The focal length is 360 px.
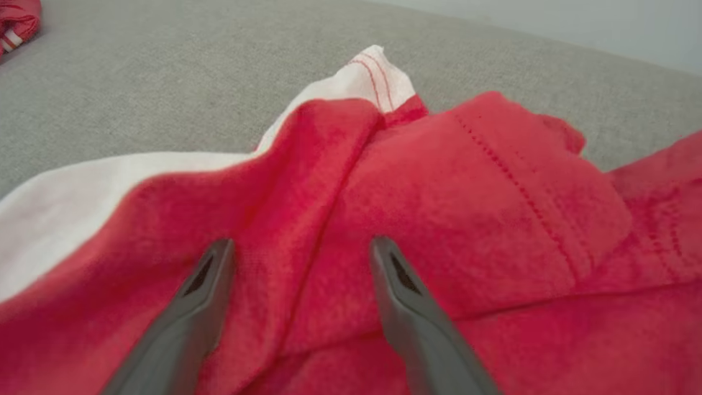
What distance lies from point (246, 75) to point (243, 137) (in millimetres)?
54

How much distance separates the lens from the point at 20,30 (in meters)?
0.26

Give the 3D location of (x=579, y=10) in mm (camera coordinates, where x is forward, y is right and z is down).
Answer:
(357, 207, -170)

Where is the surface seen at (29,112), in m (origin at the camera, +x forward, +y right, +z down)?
(0.211, -0.207, -0.056)

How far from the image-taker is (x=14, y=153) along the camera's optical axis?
7.25 inches

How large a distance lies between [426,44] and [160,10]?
8.92 inches

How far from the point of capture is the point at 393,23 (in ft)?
0.77

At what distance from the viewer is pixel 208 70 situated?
214mm

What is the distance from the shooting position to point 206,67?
0.713ft

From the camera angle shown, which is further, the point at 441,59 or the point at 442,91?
the point at 441,59

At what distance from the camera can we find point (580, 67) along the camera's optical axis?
0.627 feet

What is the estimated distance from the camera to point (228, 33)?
0.24 m

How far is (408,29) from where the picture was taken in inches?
9.00

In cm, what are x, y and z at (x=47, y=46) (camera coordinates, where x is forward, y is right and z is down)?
(27.3, -24.7, -12.5)

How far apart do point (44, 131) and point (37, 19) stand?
0.15 meters

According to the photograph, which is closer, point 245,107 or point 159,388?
point 159,388

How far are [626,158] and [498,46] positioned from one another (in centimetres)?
9.6

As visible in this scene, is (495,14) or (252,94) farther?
(495,14)

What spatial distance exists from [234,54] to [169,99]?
0.05m

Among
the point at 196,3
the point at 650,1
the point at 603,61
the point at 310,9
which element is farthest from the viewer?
the point at 650,1

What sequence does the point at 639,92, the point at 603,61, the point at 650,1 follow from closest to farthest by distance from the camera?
the point at 639,92 < the point at 603,61 < the point at 650,1

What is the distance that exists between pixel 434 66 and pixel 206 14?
0.18 metres

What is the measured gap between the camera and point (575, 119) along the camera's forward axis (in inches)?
6.39
